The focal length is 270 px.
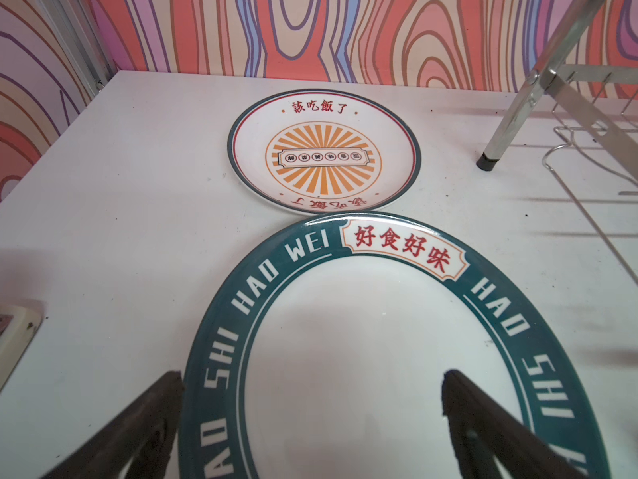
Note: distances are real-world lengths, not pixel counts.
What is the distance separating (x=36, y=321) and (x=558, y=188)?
1.407 feet

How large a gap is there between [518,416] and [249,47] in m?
0.45

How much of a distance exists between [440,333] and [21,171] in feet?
1.39

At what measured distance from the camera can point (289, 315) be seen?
0.17 m

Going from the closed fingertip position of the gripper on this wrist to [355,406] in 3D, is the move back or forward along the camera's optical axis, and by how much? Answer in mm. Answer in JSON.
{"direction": "forward", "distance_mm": 50}

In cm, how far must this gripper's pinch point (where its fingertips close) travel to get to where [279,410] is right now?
5.7

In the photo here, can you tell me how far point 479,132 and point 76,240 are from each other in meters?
0.40

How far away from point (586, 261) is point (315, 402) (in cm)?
23.6

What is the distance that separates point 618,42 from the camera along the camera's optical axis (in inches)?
14.72

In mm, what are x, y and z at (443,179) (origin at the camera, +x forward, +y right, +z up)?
(263, 121, 55)

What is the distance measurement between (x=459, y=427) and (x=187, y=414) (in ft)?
0.36

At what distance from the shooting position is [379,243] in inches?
7.70

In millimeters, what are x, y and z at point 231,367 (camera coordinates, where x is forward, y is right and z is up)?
(143, -47, -64)

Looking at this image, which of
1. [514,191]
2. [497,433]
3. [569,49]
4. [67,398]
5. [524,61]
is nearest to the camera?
[497,433]

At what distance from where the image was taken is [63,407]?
0.14 m

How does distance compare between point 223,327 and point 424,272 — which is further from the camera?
point 424,272

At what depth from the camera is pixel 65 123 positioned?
0.32m

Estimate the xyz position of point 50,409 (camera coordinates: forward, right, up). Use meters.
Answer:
(0.137, -0.140, -0.083)

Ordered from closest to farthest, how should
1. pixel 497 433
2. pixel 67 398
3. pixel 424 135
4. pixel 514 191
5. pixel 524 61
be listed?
pixel 497 433 < pixel 67 398 < pixel 514 191 < pixel 424 135 < pixel 524 61

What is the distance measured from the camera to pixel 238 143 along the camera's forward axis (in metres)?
0.25

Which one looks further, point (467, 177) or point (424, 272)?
point (467, 177)

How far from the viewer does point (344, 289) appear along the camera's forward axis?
18.0cm

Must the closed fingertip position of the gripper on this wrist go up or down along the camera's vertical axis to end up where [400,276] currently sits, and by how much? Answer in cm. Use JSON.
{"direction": "up", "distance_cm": 2.6}

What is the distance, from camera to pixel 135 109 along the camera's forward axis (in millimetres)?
295

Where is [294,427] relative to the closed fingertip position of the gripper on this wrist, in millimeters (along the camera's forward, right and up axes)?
(41, -9, -38)

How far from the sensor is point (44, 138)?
11.74 inches

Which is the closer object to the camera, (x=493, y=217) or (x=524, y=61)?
(x=493, y=217)
